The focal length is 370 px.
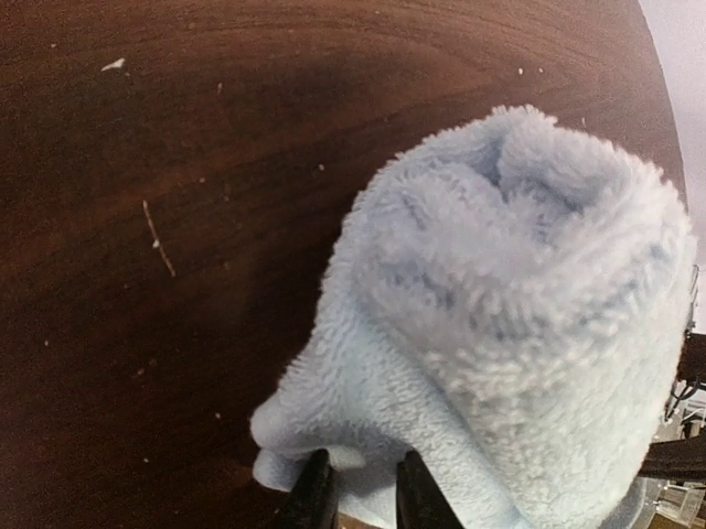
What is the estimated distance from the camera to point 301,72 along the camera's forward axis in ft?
0.295

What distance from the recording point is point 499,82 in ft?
0.441

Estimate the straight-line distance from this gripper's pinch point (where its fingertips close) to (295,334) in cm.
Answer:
4.2

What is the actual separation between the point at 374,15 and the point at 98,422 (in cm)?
14.0

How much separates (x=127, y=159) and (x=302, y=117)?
0.150ft

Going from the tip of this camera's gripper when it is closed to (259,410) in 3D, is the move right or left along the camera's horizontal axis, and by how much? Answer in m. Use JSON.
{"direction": "left", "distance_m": 0.026}

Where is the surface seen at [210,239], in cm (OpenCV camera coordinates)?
(-3.5, -0.8, 8.1)

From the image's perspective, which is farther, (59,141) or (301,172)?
(301,172)

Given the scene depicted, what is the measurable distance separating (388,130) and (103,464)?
120 millimetres

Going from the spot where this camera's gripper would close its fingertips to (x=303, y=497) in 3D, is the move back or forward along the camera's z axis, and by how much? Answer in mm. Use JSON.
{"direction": "back", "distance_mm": 25}

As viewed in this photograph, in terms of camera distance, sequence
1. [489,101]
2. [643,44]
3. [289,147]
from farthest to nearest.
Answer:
[643,44] → [489,101] → [289,147]

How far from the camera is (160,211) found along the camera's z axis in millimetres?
74

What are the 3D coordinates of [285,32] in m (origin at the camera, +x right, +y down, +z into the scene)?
(-0.021, -0.067, 0.086)

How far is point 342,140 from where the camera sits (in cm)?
9.8

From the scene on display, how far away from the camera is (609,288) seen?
0.061 m

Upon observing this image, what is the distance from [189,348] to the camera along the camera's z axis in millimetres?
79

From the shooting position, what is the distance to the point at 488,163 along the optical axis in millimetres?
81

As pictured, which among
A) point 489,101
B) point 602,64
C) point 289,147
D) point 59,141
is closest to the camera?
point 59,141

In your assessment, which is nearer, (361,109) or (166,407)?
(166,407)

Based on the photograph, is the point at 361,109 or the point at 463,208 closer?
the point at 463,208

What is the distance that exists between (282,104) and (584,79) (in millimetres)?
203

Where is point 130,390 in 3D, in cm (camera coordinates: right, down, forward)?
(-5.3, 2.6, 7.2)

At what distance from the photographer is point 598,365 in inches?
2.47

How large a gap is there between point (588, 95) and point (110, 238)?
253mm

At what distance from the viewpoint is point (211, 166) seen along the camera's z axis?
0.080 m

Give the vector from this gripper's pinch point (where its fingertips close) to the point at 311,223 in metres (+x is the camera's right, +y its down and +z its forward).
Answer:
(-0.014, -0.067, 0.001)

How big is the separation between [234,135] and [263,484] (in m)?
0.090
